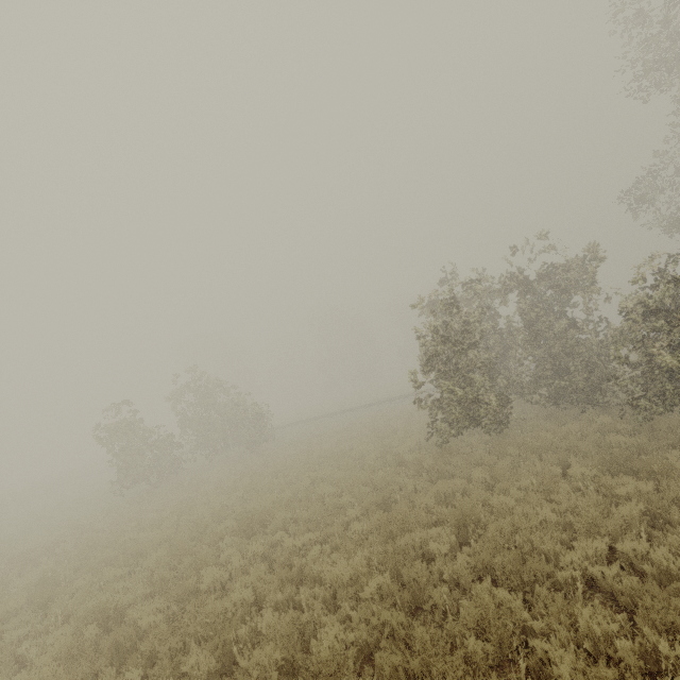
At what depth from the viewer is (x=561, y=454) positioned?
939 cm

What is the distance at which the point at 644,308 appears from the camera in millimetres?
8695

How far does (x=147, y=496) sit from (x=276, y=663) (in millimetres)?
17253

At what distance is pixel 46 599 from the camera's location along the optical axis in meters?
8.75

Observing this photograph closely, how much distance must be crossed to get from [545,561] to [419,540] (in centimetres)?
224

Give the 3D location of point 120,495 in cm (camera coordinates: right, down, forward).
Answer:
(-1278, 906, 1980)

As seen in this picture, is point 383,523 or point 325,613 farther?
point 383,523

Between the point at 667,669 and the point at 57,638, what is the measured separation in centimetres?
1045

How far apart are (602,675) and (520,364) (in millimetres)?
11352

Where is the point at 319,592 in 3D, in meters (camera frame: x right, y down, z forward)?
(-0.39, 4.76, 6.41)

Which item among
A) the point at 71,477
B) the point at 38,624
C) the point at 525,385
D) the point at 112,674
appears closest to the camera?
the point at 112,674

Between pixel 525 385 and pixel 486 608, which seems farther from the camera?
pixel 525 385

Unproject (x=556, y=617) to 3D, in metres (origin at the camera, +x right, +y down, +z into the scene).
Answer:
(2.81, 3.61, 4.42)

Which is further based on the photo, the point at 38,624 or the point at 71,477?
the point at 71,477

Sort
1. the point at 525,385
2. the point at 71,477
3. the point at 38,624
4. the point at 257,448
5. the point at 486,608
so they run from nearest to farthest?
the point at 486,608
the point at 38,624
the point at 525,385
the point at 257,448
the point at 71,477

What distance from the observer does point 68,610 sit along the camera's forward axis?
8.20 m

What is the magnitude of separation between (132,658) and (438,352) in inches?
361

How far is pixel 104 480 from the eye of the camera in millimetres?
31188

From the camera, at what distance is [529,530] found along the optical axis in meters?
6.52

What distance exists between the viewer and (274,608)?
643cm

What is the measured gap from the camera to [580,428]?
11.7 m
